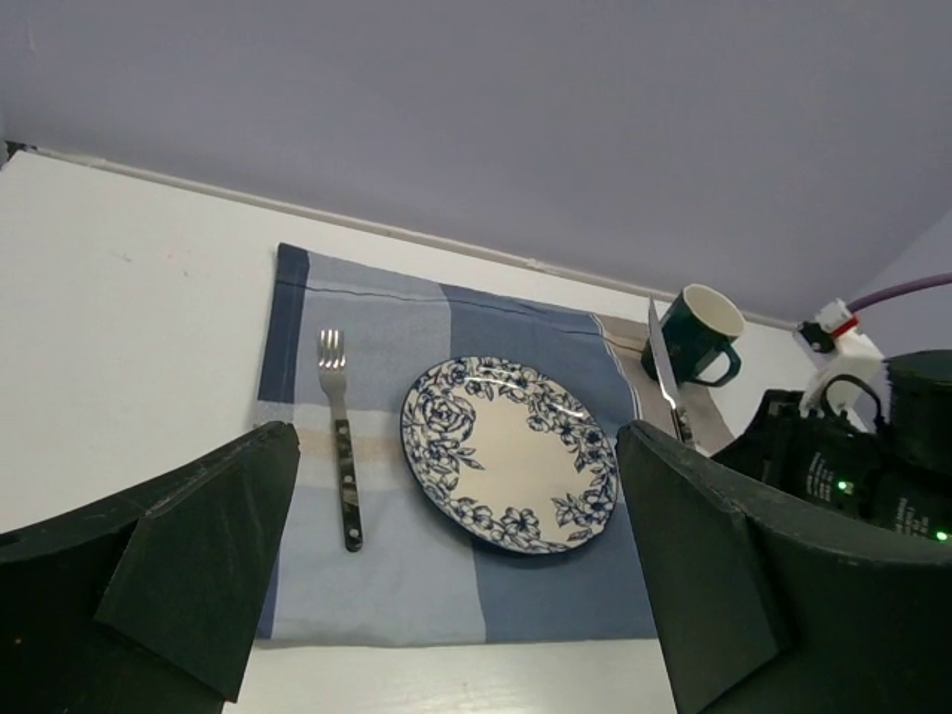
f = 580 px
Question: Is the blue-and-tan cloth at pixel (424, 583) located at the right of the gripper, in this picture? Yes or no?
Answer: no

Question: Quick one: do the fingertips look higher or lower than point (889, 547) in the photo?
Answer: The fingertips are higher in the photo.

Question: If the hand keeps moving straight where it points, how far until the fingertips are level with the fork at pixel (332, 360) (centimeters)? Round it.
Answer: Around 26 centimeters to go.

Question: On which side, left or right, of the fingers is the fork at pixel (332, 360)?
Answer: The fork at pixel (332, 360)? left.

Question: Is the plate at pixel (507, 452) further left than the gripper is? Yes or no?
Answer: no

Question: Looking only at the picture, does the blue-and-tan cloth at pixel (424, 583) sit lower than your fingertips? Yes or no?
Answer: Yes.

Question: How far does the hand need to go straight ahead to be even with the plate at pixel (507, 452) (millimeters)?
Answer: About 198 millimeters along the axis.

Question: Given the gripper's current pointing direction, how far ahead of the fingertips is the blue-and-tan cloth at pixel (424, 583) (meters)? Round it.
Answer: 0.07 meters more.

